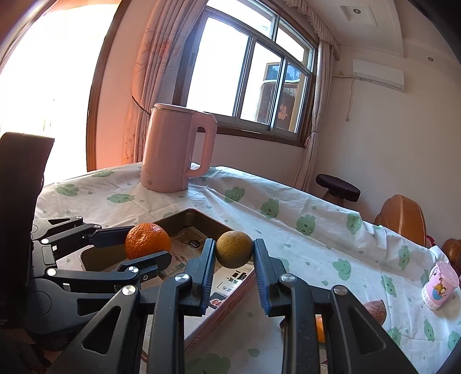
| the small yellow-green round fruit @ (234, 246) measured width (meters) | 0.024 |
